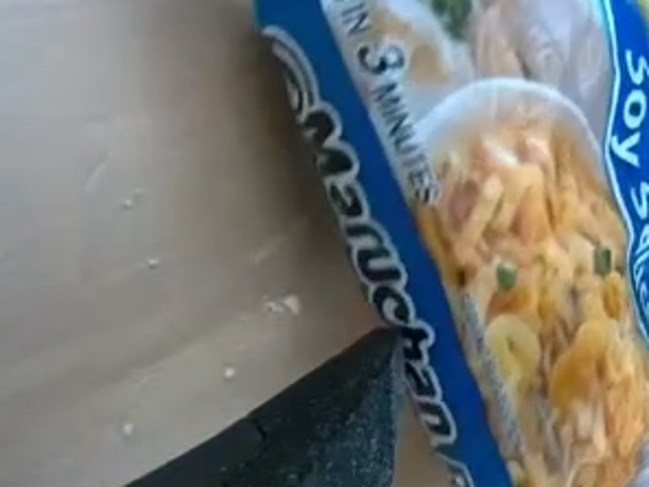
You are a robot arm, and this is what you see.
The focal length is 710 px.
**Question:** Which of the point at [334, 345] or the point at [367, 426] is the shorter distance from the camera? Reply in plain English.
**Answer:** The point at [367, 426] is in front.

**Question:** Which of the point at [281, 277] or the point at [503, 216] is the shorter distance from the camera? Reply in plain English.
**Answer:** The point at [503, 216] is in front.

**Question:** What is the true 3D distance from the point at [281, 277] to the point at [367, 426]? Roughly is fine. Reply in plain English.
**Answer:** Around 2 inches, point to point.

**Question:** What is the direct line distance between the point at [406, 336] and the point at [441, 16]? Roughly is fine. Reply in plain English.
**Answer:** Around 2 inches, point to point.

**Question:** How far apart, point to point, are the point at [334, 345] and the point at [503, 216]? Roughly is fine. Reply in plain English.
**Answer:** 2 inches

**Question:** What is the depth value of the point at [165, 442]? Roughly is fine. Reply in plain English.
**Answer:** It's about 4 inches away.

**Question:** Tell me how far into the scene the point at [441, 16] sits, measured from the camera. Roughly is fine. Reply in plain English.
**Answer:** Its depth is about 4 inches.

